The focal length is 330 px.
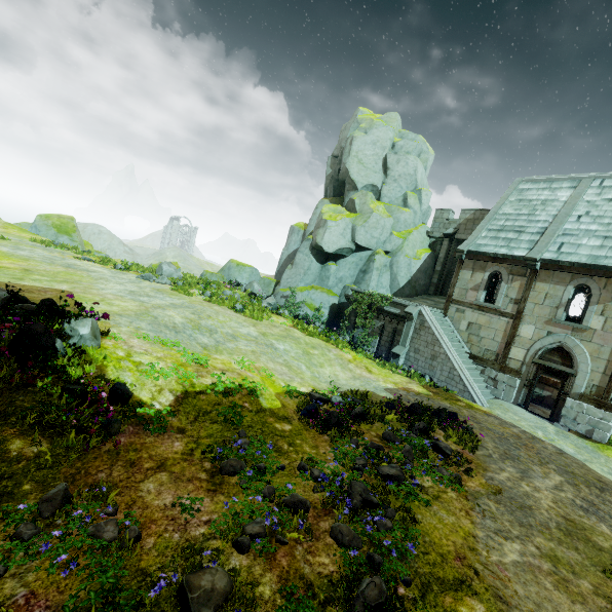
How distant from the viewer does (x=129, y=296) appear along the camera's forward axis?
542 inches

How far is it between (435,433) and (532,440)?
16.1ft

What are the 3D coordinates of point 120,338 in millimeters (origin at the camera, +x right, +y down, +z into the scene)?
(-4837, 854, 8676)

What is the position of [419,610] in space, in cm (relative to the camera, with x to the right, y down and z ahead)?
(157, 421, 443)

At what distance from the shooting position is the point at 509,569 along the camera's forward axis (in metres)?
5.58

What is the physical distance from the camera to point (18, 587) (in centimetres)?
360

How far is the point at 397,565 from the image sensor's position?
200 inches

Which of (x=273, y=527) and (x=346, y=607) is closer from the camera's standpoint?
(x=346, y=607)

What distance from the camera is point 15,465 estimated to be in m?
4.99

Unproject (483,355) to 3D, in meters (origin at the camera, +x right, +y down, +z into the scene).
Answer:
(9.91, 2.79, 18.10)

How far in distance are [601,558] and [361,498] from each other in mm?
5164

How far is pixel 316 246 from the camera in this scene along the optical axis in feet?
80.7

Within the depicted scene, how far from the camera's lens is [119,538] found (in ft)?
14.2

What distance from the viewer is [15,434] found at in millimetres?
5331

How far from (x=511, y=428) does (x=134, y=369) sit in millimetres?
14067

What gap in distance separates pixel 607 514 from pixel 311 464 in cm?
835

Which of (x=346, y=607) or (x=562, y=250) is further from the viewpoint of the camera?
(x=562, y=250)

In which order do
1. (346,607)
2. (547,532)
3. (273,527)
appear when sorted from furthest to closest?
(547,532) > (273,527) > (346,607)

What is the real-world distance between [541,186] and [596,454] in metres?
15.5

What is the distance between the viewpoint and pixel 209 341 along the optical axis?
1200 cm

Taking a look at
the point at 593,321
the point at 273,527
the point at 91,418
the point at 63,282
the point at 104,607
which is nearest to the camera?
the point at 104,607

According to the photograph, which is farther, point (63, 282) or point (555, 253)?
point (555, 253)

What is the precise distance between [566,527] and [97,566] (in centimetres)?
925
